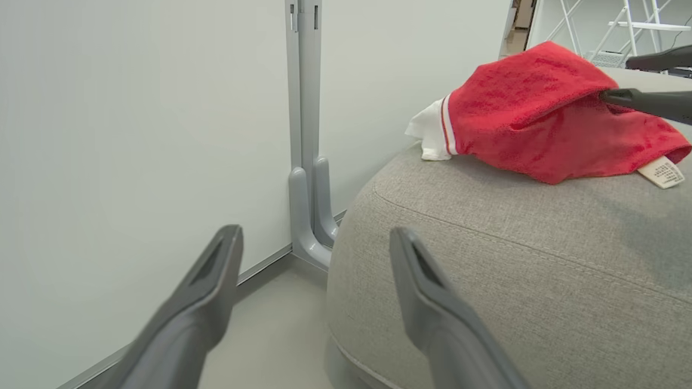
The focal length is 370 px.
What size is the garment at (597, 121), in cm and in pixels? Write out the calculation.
Real size ≈ 22.6 cm
Edge pixels: (451, 93), (686, 139)
Size in pixels = √((686 - 451)² + (139 - 93)²) = 239 px
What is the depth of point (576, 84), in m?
0.294
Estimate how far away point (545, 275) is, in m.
0.296
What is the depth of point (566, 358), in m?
0.286
